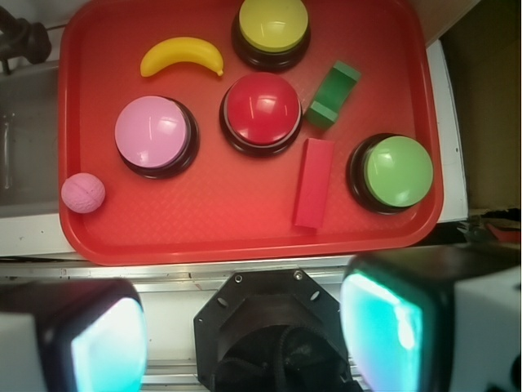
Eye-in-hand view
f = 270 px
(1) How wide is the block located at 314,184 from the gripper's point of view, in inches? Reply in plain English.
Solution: The physical width of the block located at 314,184 comes out to 1.2in.
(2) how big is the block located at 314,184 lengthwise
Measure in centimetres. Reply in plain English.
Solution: Lengthwise, the block located at 314,184 comes in at around 9.3cm.
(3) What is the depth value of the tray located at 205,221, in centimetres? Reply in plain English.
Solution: From the lens, the tray located at 205,221 is about 29.0cm away.
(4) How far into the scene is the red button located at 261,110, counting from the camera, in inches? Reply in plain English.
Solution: The red button located at 261,110 is at a depth of 10.2in.
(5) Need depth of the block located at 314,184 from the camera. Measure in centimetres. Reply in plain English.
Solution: The block located at 314,184 is at a depth of 28.0cm.
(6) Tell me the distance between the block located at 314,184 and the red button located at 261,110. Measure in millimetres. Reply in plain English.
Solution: The real-world distance between the block located at 314,184 and the red button located at 261,110 is approximately 92mm.
